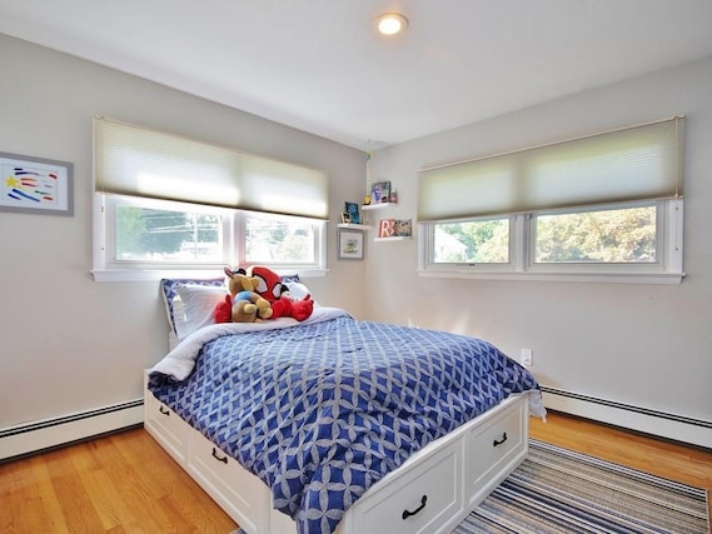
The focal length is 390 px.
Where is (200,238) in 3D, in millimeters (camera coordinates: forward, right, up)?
(2785, -1137, 209)

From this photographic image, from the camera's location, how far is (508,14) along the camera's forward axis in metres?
1.87

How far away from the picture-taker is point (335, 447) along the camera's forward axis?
3.95 feet

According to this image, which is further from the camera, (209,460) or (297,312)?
(297,312)

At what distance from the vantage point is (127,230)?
2.41 m

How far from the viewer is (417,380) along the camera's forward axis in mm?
1575

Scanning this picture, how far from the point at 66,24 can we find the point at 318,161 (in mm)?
1983

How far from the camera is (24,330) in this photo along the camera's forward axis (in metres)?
2.03

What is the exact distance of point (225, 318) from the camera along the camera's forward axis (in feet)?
7.71

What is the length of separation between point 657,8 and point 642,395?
7.10 feet

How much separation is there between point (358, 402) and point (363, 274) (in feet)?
8.88

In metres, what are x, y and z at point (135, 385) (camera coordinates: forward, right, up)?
(2.44, -1.42, -0.77)

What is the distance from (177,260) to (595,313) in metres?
2.88

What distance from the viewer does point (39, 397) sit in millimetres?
2083

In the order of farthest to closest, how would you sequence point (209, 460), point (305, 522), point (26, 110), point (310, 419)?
point (26, 110)
point (209, 460)
point (310, 419)
point (305, 522)

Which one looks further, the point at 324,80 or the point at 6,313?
the point at 324,80

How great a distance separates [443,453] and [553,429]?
1448mm

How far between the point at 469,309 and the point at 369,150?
6.24 feet

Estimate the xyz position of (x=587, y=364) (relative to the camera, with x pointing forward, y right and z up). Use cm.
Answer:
(269, 159, -67)

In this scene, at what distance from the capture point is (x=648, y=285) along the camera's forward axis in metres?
2.47

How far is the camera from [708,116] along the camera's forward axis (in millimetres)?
2290

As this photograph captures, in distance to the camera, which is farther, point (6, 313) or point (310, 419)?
point (6, 313)

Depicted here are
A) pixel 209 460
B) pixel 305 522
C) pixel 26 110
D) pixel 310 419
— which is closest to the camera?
pixel 305 522
